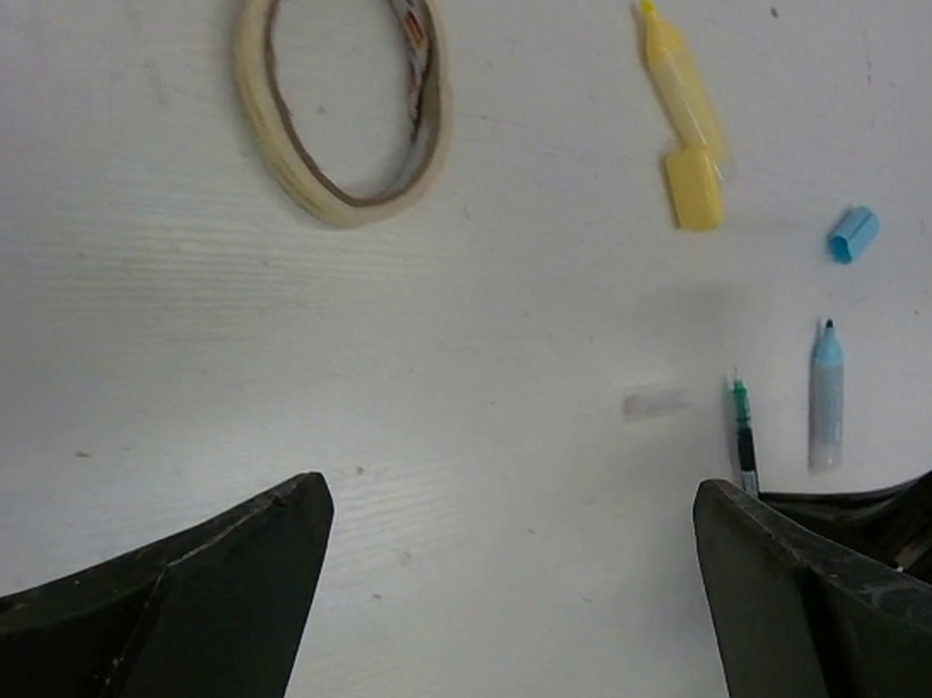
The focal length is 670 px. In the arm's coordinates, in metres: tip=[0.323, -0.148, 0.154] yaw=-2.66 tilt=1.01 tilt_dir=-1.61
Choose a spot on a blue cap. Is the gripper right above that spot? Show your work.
Blue cap: at (856, 231)
Spot straight below the gripper: (306, 443)
Gap right in the picture ≈ 0.360 m
Gap up in the picture ≈ 0.122 m
Picture right, in the arm's axes = (cos(yaw), sin(yaw)) = (cos(-2.66), sin(-2.66)) = (-0.886, -0.463)
Picture up, in the arm's axes = (-sin(yaw), cos(yaw)) = (0.463, -0.886)
Move = gap right × picture right + gap up × picture up = 0.360 × (-0.886, -0.463) + 0.122 × (0.463, -0.886) = (-0.262, -0.275) m
Target = tip + move = (0.323, -0.148) + (-0.262, -0.275) = (0.061, -0.423) m
Distance to move = √((-0.262)² + (-0.275)²) = 0.380 m
Lined up (within 0.02 m)? 0.380 ≥ 0.02, so no
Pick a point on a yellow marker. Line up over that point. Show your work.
Yellow marker: at (669, 58)
Spot straight below the gripper: (306, 443)
Gap right in the picture ≈ 0.176 m
Gap up in the picture ≈ 0.184 m
Picture right, in the arm's axes = (cos(yaw), sin(yaw)) = (cos(-2.66), sin(-2.66)) = (-0.886, -0.463)
Picture up, in the arm's axes = (-sin(yaw), cos(yaw)) = (0.463, -0.886)
Move = gap right × picture right + gap up × picture up = 0.176 × (-0.886, -0.463) + 0.184 × (0.463, -0.886) = (-0.071, -0.245) m
Target = tip + move = (0.323, -0.148) + (-0.071, -0.245) = (0.252, -0.393) m
Distance to move = √((-0.071)² + (-0.245)²) = 0.255 m
Lined up before the move (within 0.02 m)? 0.255 ≥ 0.02, so no
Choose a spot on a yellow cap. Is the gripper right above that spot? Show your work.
Yellow cap: at (692, 169)
Spot straight below the gripper: (306, 443)
Gap right in the picture ≈ 0.193 m
Gap up in the picture ≈ 0.133 m
Picture right, in the arm's axes = (cos(yaw), sin(yaw)) = (cos(-2.66), sin(-2.66)) = (-0.886, -0.463)
Picture up, in the arm's axes = (-sin(yaw), cos(yaw)) = (0.463, -0.886)
Move = gap right × picture right + gap up × picture up = 0.193 × (-0.886, -0.463) + 0.133 × (0.463, -0.886) = (-0.109, -0.207) m
Target = tip + move = (0.323, -0.148) + (-0.109, -0.207) = (0.214, -0.355) m
Distance to move = √((-0.109)² + (-0.207)²) = 0.234 m
Lined up (within 0.02 m)? 0.234 ≥ 0.02, so no
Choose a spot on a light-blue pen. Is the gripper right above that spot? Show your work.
Light-blue pen: at (828, 362)
Spot straight below the gripper: (306, 443)
Gap right in the picture ≈ 0.343 m
Gap up in the picture ≈ 0.035 m
Picture right, in the arm's axes = (cos(yaw), sin(yaw)) = (cos(-2.66), sin(-2.66)) = (-0.886, -0.463)
Picture up, in the arm's axes = (-sin(yaw), cos(yaw)) = (0.463, -0.886)
Move = gap right × picture right + gap up × picture up = 0.343 × (-0.886, -0.463) + 0.035 × (0.463, -0.886) = (-0.288, -0.190) m
Target = tip + move = (0.323, -0.148) + (-0.288, -0.190) = (0.035, -0.338) m
Distance to move = √((-0.288)² + (-0.190)²) = 0.345 m
Lined up (within 0.02 m)? 0.345 ≥ 0.02, so no
